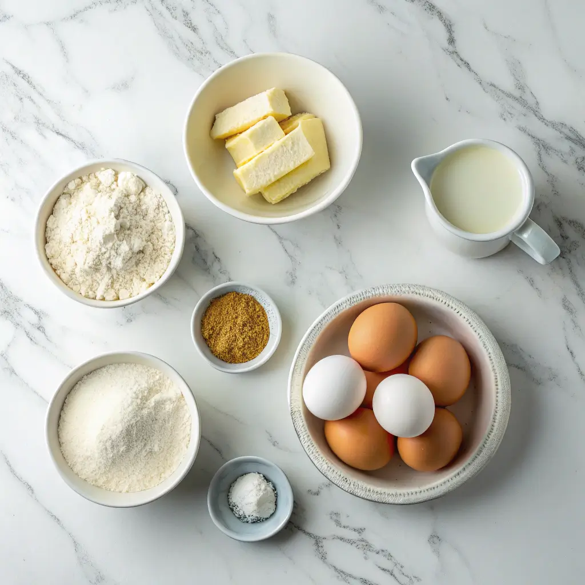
Quick question, how long is the white ceramic pitcher at (x=493, y=239)? No need to be exact. -> Maybe 0.12 metres.
Set the gripper width for the small ramekin at (x=271, y=323): how wide is it? No need to be exact. -> Just about 0.07 metres.
Would the bowl of white flour at (x=123, y=429) make it through a 0.048 metres-wide passage? (Y/N) -> N
Determine whether the white ceramic bowl at (x=467, y=411) is narrower than 0.3 metres. (Y/N) -> Y
depth of the bowl of eggs at (x=399, y=393)
No need to be exact. -> Roughly 0.57 metres from the viewpoint.
Is the bowl of butter at (x=272, y=137) more than 0.18 metres in width? (Y/N) -> N
